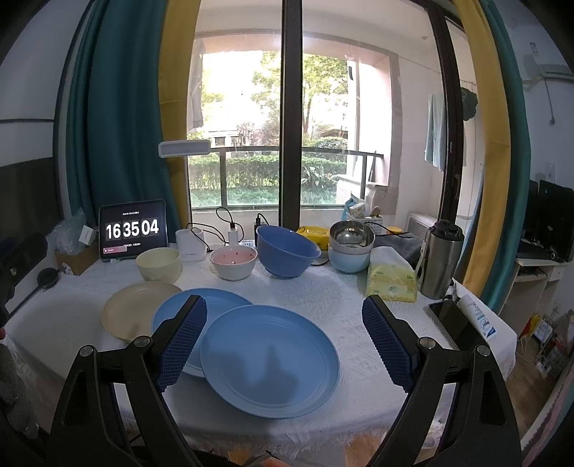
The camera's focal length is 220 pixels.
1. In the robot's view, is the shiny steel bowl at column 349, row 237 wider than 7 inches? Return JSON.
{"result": false}
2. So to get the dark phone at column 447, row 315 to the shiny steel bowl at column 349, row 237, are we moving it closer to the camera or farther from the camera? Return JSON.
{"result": "farther"}
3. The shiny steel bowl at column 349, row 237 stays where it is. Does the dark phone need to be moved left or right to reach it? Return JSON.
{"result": "left"}
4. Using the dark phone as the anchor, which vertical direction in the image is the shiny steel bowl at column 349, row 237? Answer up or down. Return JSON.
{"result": "up"}
